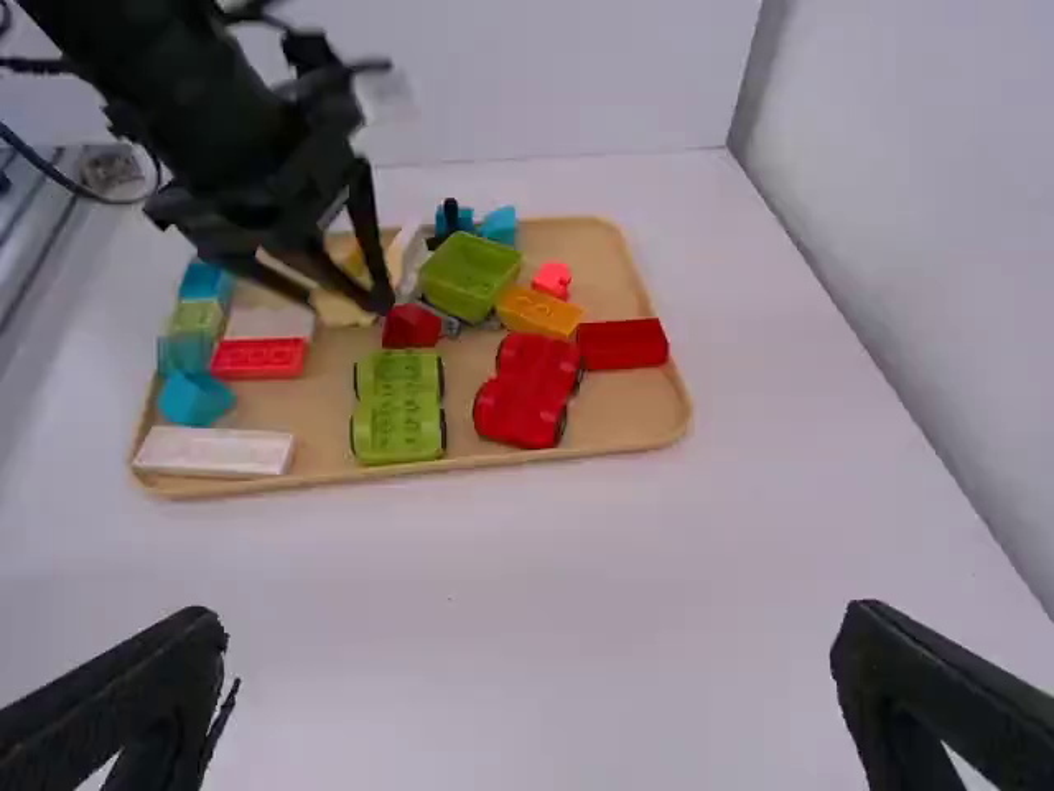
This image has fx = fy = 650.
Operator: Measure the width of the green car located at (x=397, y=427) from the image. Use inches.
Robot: The real-world width of the green car located at (x=397, y=427) is close to 2.1 inches.
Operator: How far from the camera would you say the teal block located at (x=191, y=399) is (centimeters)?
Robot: The teal block located at (x=191, y=399) has a depth from the camera of 42.9 centimeters.
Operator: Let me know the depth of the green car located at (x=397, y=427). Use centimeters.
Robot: The green car located at (x=397, y=427) has a depth from the camera of 42.4 centimeters.
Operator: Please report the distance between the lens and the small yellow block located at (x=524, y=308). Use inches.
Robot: In this image, the depth of the small yellow block located at (x=524, y=308) is roughly 19.6 inches.
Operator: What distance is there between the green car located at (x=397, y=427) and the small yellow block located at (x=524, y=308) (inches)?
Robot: Going straight from the green car located at (x=397, y=427) to the small yellow block located at (x=524, y=308) covers 5.6 inches.
